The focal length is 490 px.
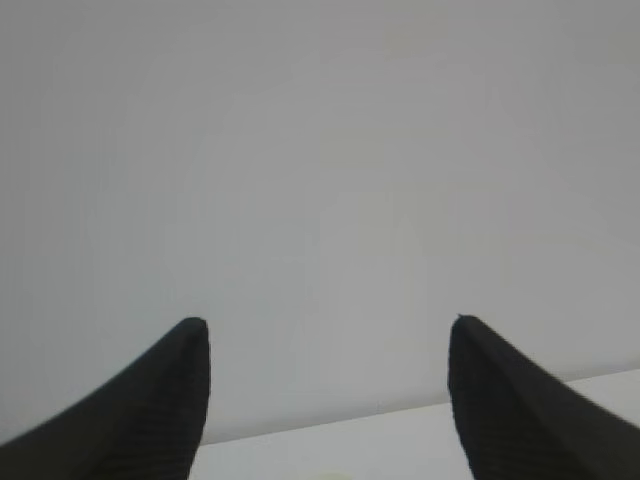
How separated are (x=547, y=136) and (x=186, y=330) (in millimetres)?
576

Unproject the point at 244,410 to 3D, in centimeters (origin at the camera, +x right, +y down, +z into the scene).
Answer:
(-10.4, 25.8, 68.2)

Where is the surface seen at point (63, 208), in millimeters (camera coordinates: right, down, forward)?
(-283, -17, 546)

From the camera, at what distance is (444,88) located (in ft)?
1.808

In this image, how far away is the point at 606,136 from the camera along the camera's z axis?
1.949 feet

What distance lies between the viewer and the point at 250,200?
22.37 inches

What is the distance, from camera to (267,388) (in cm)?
67.2

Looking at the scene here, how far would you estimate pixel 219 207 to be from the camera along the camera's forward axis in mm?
567

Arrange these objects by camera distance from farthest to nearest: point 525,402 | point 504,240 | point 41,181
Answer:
point 504,240 → point 41,181 → point 525,402

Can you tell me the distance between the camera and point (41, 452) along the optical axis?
0.068 metres

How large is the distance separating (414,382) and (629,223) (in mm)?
354

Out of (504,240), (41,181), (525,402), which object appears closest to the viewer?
(525,402)

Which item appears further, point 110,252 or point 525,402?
point 110,252

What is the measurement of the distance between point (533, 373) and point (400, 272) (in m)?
0.544

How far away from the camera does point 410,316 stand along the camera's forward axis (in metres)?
0.656

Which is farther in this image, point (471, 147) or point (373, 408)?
point (373, 408)

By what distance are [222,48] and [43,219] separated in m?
0.272

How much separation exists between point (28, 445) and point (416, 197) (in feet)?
1.799

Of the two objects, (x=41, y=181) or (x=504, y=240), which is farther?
(x=504, y=240)

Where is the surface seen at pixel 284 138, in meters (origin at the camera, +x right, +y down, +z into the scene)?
(-0.040, -0.095, 0.549)

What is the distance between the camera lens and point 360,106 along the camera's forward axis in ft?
1.793

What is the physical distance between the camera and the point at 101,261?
57.2 cm

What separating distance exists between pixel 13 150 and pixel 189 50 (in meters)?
0.213
